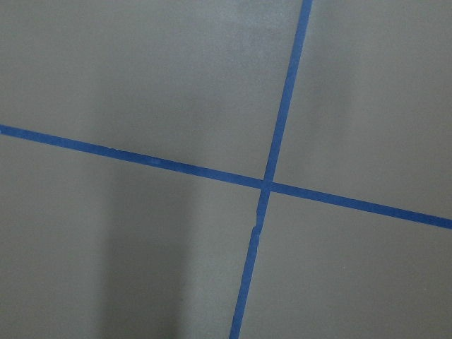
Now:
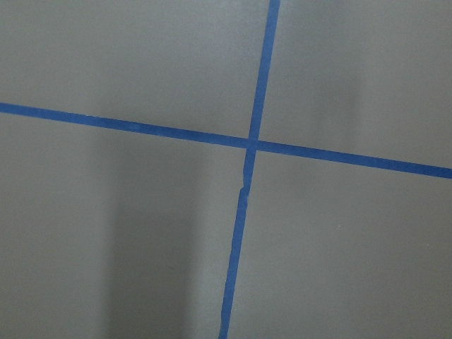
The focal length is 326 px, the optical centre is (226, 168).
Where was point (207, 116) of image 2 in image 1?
[226, 156]
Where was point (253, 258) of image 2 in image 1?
[261, 293]
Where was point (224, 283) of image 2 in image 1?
[232, 317]
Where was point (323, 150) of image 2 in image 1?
[333, 195]
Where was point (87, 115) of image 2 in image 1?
[109, 147]
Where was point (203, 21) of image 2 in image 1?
[227, 66]
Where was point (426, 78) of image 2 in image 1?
[432, 134]
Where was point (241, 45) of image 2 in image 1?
[261, 91]
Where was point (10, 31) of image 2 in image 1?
[38, 61]
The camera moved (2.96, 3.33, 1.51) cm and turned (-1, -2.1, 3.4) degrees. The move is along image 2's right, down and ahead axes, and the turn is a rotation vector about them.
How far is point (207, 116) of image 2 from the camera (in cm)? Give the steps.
Match in image 1: (226, 156)
Lens distortion: small
Corrected for the turn = (226, 156) rotated by (1, 2.1, -3.4) degrees = (237, 150)
Disparity in y = 150 - 116 = 34 px
Pixels from centre = 150 - 168 = -18 px
Depth = (focal length · move down - pixels from centre · move ahead) / disparity = (326 · 3.33 - (-18) · 1.51) / 34 = (1085.58 - (-27.18)) / 34 = 1112.76 / 34 = 32.7 cm
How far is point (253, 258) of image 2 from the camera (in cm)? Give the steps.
Match in image 1: (261, 293)
Lens distortion: small
Corrected for the turn = (261, 293) rotated by (1, 2.1, -3.4) degrees = (280, 284)
Disparity in x = 280 - 253 = 27 px
Pixels from centre = 280 - 226 = 54 px
Depth = (focal length · move right - pixels from centre · move ahead) / disparity = (326 · 2.96 - 54 · 1.51) / 27 = (964.96 - 81.54) / 27 = 883.42 / 27 = 32.7 cm
